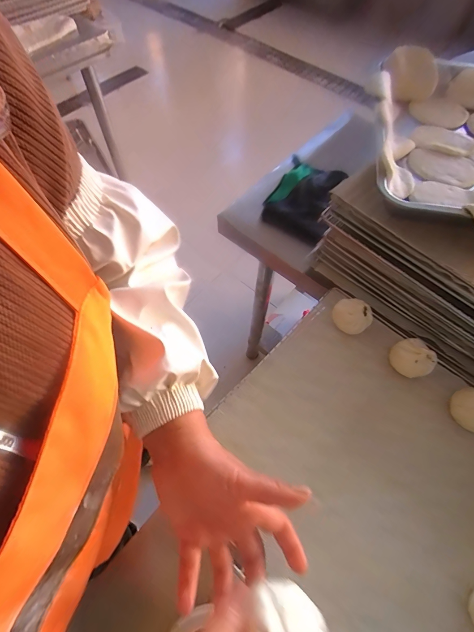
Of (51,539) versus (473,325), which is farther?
(473,325)

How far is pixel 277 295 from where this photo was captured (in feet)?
4.557

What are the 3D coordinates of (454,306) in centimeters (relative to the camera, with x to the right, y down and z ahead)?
(29.9, -1.3, 44.6)

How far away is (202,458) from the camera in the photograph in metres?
0.244

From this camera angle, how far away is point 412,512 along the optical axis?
39.9 centimetres

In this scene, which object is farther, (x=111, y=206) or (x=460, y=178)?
(x=460, y=178)

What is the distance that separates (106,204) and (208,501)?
0.807ft

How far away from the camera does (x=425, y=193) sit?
0.475 meters

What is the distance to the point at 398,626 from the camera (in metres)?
0.351

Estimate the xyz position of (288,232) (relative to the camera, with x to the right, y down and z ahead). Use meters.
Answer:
(0.098, -0.159, 0.621)

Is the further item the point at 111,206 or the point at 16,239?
the point at 111,206

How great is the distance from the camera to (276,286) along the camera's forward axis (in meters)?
1.368

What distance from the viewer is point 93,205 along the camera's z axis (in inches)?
10.11

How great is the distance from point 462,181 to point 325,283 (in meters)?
0.250

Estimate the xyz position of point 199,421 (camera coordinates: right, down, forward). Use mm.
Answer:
(-32, 88, 270)

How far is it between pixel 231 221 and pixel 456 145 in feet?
1.329

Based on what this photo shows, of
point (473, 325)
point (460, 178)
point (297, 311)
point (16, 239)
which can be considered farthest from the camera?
point (297, 311)

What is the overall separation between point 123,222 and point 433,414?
1.491 ft

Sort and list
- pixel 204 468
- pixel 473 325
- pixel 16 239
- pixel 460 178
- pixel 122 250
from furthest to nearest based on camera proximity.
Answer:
1. pixel 460 178
2. pixel 473 325
3. pixel 122 250
4. pixel 204 468
5. pixel 16 239

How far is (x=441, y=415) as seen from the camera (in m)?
0.441

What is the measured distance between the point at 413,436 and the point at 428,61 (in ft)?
2.306

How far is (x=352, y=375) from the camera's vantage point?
1.576 feet

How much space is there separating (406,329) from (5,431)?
51.6 centimetres
